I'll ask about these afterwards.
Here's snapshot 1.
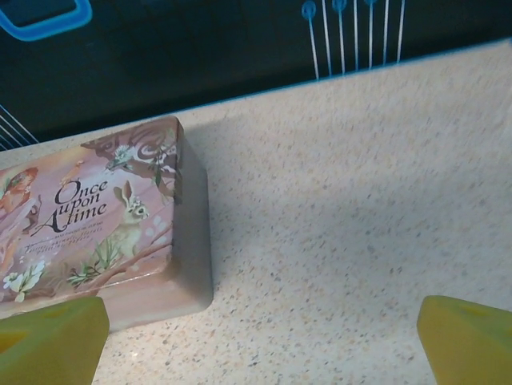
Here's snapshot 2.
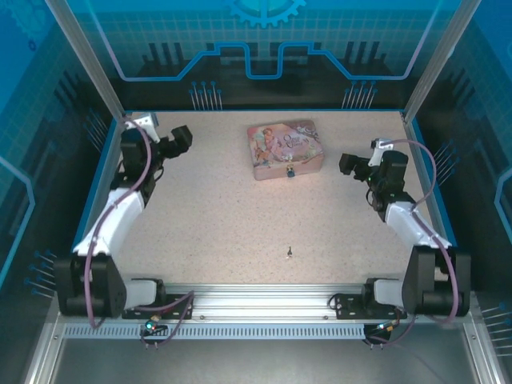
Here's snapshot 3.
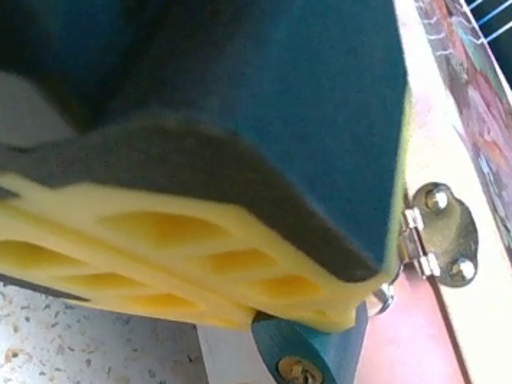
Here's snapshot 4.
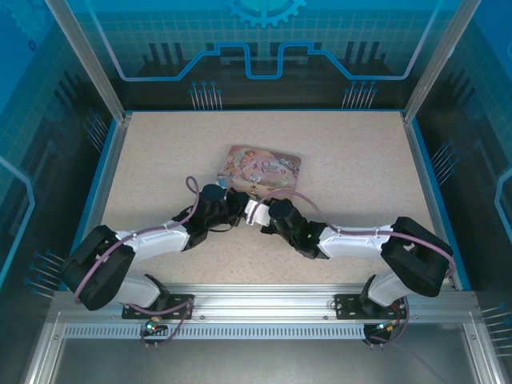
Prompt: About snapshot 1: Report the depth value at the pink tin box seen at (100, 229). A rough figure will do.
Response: 0.25 m.

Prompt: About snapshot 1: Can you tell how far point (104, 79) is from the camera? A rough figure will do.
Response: 0.47 m.

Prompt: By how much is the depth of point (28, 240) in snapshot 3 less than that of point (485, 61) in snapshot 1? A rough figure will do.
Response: 0.32 m.

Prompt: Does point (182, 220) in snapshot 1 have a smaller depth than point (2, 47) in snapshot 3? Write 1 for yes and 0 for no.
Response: 0

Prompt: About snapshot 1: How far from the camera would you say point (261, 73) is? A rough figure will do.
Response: 0.45 m.

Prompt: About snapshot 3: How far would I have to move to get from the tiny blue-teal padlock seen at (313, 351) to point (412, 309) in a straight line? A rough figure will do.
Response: 0.04 m.

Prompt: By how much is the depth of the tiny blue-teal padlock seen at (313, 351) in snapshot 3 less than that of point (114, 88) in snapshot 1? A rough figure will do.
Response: 0.39 m.

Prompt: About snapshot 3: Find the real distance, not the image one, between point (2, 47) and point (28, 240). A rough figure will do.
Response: 0.03 m.

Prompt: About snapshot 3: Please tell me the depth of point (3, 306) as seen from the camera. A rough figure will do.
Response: 0.18 m.

